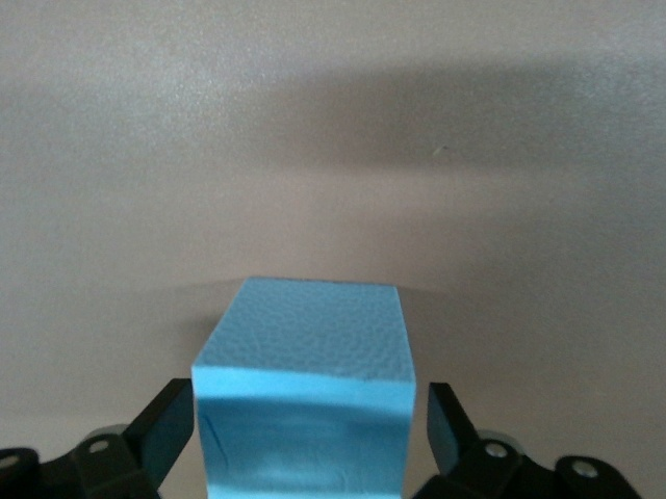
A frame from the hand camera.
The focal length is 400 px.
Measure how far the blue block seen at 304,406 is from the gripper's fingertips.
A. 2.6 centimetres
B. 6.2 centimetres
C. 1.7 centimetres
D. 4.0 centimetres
B. 6.2 centimetres
